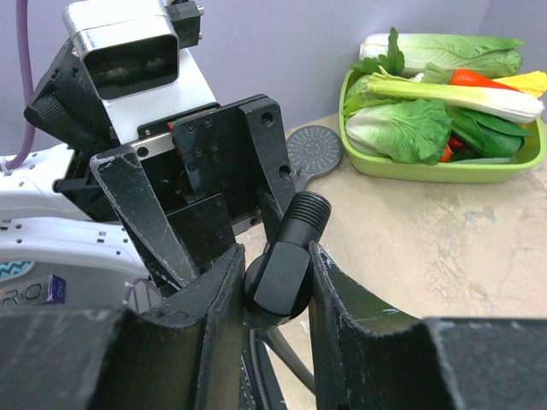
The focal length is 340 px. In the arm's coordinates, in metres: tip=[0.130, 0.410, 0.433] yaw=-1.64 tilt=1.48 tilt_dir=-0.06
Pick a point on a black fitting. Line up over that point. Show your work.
Black fitting: at (278, 278)
Where the gripper would land: (277, 250)
Error right in the picture ≈ 0.003 m
Error up in the picture ≈ -0.023 m
Picture right, in the arm's axes = (cos(yaw), sin(yaw)) = (cos(-1.64), sin(-1.64)) = (-0.069, -0.998)
Picture up, in the arm's axes = (-sin(yaw), cos(yaw)) = (0.998, -0.069)
Move = error right * picture right + error up * picture up = 0.003 * (-0.069, -0.998) + (-0.023) * (0.998, -0.069) = (-0.023, -0.001) m
Target = tip + move = (0.130, 0.410) + (-0.023, -0.001) = (0.107, 0.409) m
Length of the move = sqrt((-0.023)^2 + (-0.001)^2) = 0.023 m
Lined up to begin with (within 0.02 m)? 0.023 >= 0.02, so no
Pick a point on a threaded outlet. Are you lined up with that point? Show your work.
Threaded outlet: at (310, 208)
Where the gripper would land: (277, 250)
Error right in the picture ≈ 0.016 m
Error up in the picture ≈ 0.018 m
Picture right, in the arm's axes = (cos(yaw), sin(yaw)) = (cos(-1.64), sin(-1.64)) = (-0.069, -0.998)
Picture up, in the arm's axes = (-sin(yaw), cos(yaw)) = (0.998, -0.069)
Move = error right * picture right + error up * picture up = 0.016 * (-0.069, -0.998) + 0.018 * (0.998, -0.069) = (0.017, -0.017) m
Target = tip + move = (0.130, 0.410) + (0.017, -0.017) = (0.147, 0.393) m
Length of the move = sqrt(0.017^2 + (-0.017)^2) = 0.024 m
Lined up (within 0.02 m)? 0.024 >= 0.02, so no
